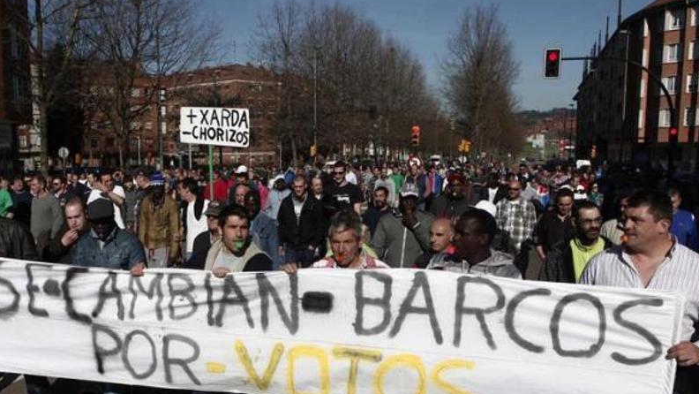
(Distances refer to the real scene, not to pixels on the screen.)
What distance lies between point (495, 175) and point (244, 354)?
32.9ft

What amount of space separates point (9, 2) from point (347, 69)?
21.2 metres

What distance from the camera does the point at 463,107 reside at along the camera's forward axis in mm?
50953

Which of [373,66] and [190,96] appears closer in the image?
[190,96]

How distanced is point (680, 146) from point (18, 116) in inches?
1957

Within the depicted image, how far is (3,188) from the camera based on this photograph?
30.5 feet

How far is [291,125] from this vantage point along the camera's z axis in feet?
112

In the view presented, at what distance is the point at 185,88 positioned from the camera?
27382 millimetres

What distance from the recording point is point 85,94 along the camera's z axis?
24.8 meters

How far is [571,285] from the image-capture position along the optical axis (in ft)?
10.1

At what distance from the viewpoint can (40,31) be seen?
2027 centimetres

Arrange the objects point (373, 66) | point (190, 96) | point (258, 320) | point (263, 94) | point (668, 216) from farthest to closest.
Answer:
point (373, 66)
point (263, 94)
point (190, 96)
point (258, 320)
point (668, 216)

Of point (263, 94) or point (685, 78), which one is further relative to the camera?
point (685, 78)

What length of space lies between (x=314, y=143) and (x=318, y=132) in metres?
2.47

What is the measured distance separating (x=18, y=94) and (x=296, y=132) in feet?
52.6

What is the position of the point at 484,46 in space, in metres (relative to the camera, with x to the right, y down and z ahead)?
(11.66, -12.96, 49.70)

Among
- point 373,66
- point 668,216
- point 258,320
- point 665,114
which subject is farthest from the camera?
point 665,114

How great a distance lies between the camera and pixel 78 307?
384 cm

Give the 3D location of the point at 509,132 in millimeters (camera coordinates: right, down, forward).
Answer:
(20585, -8342, 74193)

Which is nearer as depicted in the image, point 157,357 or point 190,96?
point 157,357

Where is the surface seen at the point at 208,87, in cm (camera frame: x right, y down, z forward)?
(-841, -657, 3437)

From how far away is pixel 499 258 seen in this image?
334cm

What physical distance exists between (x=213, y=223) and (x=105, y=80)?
77.6 feet
